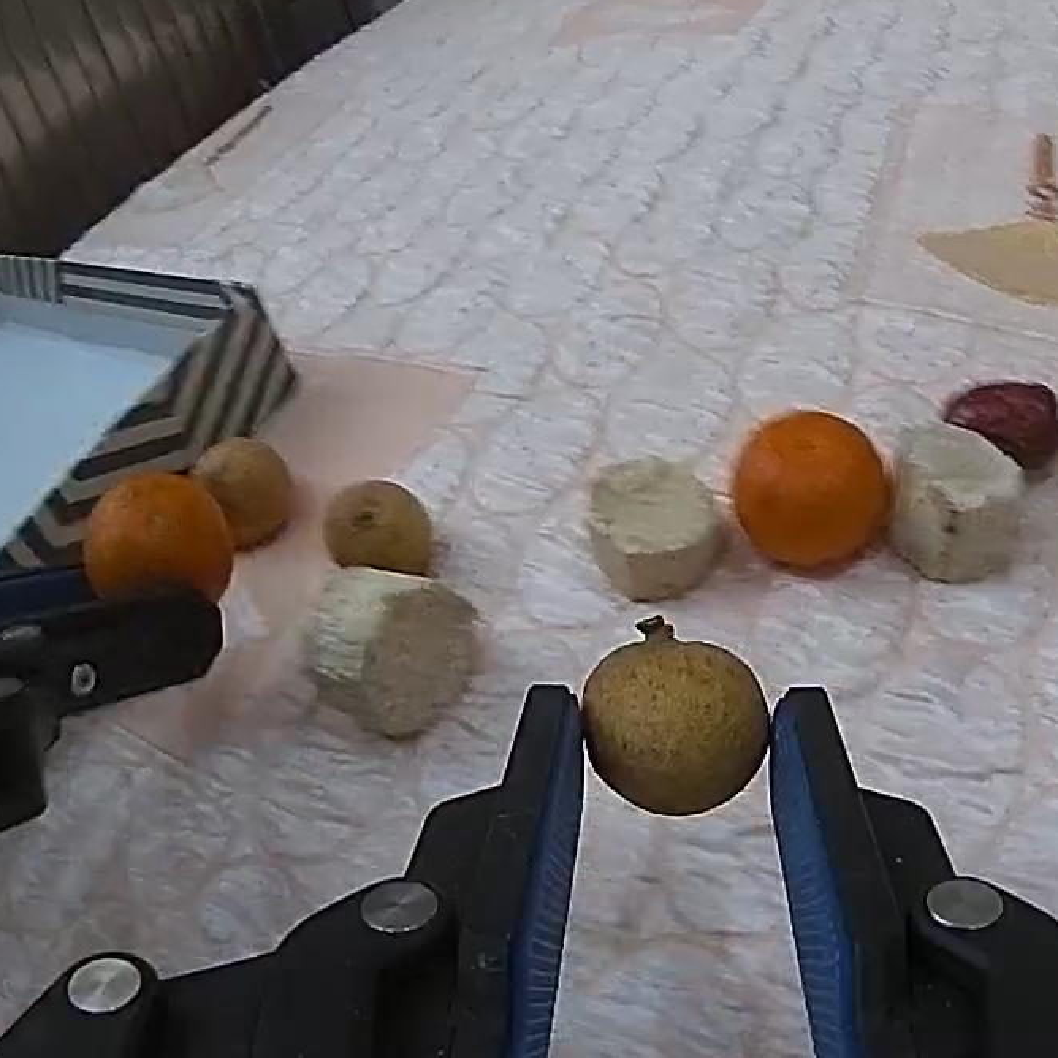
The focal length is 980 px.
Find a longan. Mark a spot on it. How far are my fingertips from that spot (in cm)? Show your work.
Where the fingertips would meet: at (663, 741), depth ≈ 12.9 cm
Longan: at (677, 727), depth ≈ 11.5 cm
Forward = object depth - fingertip depth = 11.5 - 12.9 = -1.4 cm
Right of the fingertips ≈ 0.2 cm
Down from the fingertips ≈ -0.6 cm
Total distance = √(forward² + right² + down²) = √((-1.4)² + 0.2² + (-0.6)²) = 1.5 cm
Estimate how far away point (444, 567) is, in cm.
22.1
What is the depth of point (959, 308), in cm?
25.8
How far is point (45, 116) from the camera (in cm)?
50.6
